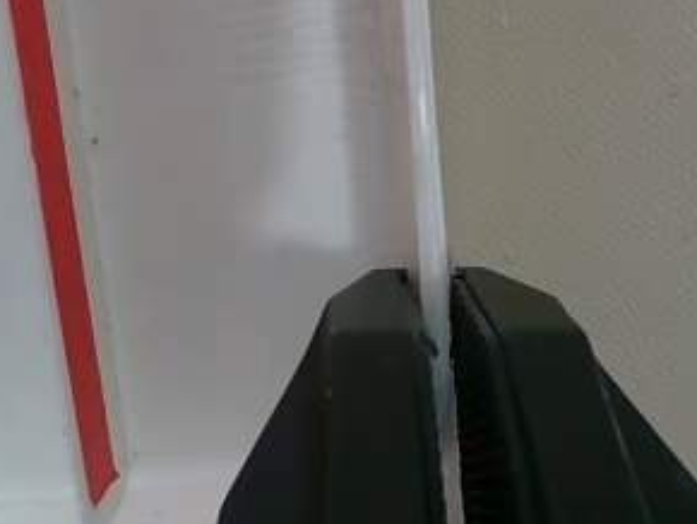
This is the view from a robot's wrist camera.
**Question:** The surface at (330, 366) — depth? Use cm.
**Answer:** about 7.5 cm

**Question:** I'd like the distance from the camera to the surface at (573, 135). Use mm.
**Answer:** about 114 mm

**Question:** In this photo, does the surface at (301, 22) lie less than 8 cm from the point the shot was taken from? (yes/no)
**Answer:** no

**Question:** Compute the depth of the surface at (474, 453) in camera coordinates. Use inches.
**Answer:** about 3.2 in

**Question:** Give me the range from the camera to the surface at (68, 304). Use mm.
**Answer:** about 121 mm

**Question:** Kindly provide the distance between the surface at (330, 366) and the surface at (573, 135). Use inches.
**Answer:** about 2.1 in

